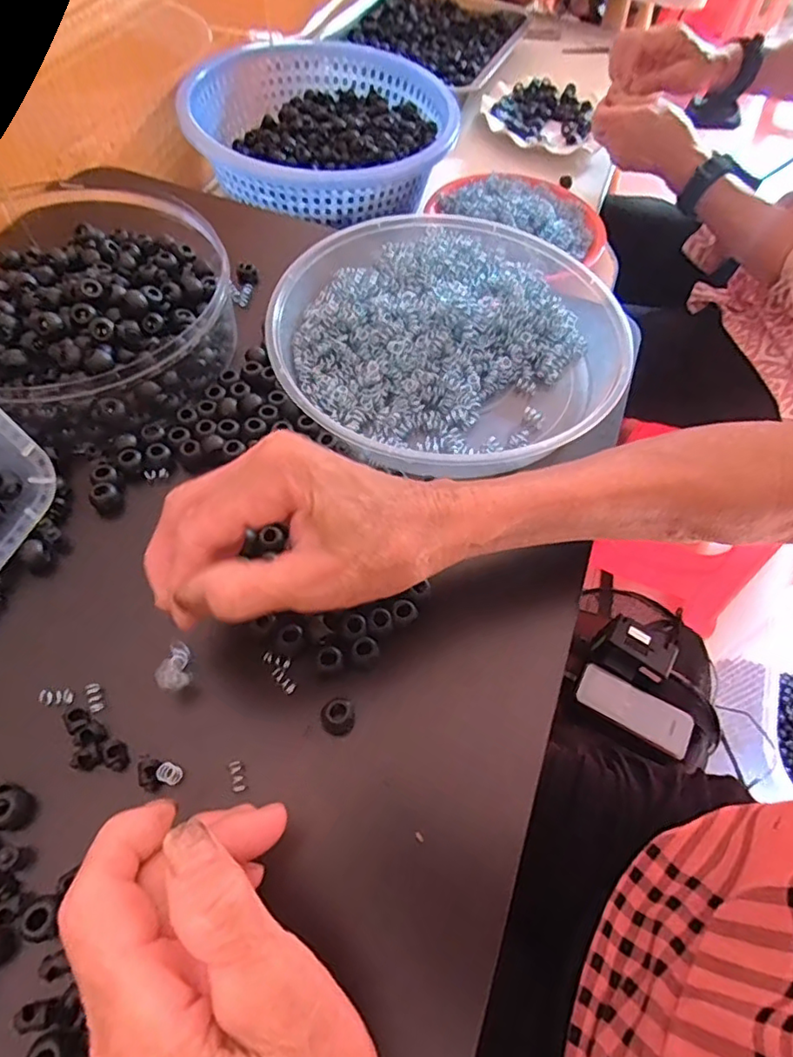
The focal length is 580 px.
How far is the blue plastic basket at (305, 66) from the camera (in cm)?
61.0
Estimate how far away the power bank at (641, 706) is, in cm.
65.8
